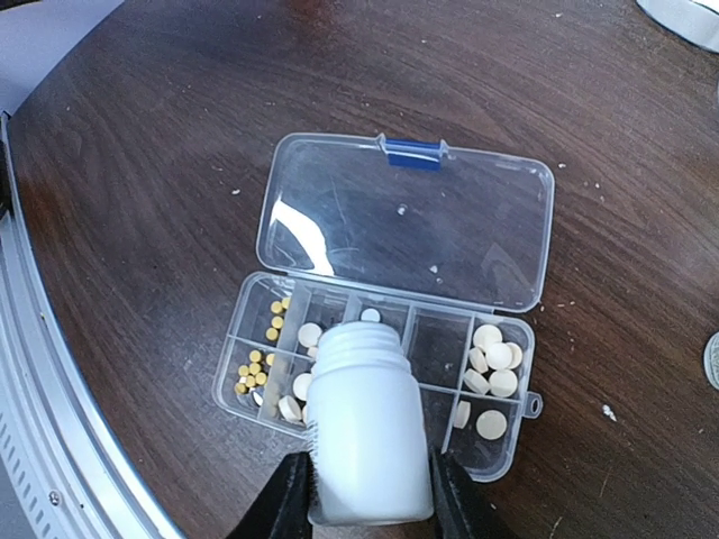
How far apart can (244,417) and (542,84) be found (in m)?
0.24

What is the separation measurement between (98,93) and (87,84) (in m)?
0.05

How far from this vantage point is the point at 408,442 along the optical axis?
84 mm

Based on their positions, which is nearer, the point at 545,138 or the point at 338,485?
the point at 338,485

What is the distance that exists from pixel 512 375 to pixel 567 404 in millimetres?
31

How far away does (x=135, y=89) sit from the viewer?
0.28 meters

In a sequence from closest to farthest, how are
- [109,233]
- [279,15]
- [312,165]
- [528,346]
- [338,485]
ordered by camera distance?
1. [338,485]
2. [528,346]
3. [312,165]
4. [109,233]
5. [279,15]

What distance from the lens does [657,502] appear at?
0.11m

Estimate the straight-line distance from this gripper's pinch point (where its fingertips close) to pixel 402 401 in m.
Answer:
0.02

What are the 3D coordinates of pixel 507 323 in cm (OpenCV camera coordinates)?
(5.7, 2.3, 14.5)

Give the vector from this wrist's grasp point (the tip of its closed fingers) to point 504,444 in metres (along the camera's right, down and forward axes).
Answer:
(0.054, 0.016, 0.042)

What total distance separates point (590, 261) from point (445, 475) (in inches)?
5.13

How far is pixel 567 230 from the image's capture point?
0.17 metres

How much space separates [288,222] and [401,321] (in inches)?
2.68

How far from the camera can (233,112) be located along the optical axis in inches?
9.36

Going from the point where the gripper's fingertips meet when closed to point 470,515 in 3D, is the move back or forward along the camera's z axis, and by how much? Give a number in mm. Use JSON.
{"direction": "back", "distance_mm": 31}

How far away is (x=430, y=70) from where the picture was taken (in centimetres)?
21.8

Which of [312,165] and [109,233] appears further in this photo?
[109,233]

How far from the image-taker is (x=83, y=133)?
0.28 m

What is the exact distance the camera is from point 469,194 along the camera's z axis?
0.536 ft

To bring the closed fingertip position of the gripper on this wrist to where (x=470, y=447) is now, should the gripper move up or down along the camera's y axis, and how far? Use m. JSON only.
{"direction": "down", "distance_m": 0.018}

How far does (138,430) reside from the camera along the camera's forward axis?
0.17 meters

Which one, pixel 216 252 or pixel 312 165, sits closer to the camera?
pixel 312 165

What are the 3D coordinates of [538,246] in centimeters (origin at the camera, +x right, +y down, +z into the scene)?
(7.2, -0.8, 14.7)

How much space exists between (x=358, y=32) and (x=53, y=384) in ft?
1.09

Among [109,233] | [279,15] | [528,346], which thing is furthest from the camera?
[279,15]

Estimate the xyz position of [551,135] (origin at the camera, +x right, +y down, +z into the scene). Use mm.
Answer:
(103, -73, 186)
